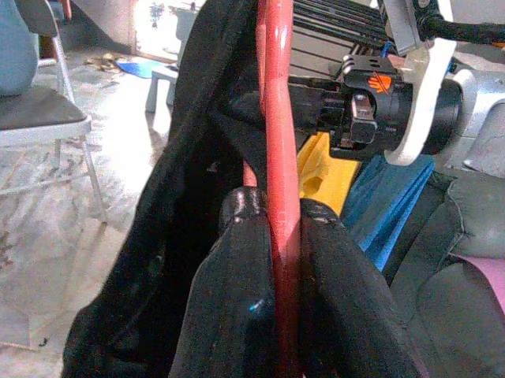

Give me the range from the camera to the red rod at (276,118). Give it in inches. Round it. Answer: 4 inches
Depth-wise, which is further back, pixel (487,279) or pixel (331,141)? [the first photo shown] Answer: Pixel (487,279)
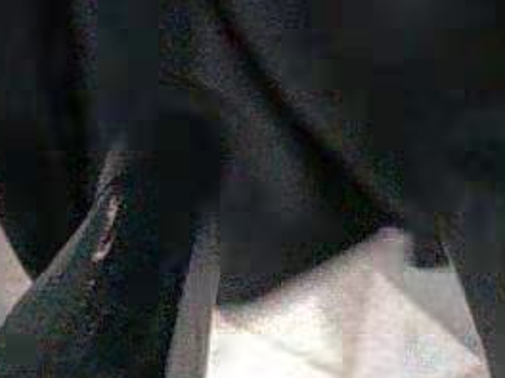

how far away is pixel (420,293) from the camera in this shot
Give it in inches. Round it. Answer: 35 inches
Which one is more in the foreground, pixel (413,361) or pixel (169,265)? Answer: Pixel (169,265)
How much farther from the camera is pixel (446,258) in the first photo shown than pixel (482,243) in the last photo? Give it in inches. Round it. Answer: 32 inches
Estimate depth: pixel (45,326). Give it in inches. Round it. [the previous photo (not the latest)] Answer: 32 inches
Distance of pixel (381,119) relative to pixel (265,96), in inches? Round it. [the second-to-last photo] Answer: 4 inches
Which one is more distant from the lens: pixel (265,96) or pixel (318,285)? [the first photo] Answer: Pixel (265,96)
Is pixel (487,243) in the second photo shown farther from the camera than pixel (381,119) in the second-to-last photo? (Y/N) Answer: N
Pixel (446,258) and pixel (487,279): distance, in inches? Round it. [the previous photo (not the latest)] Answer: 6 inches
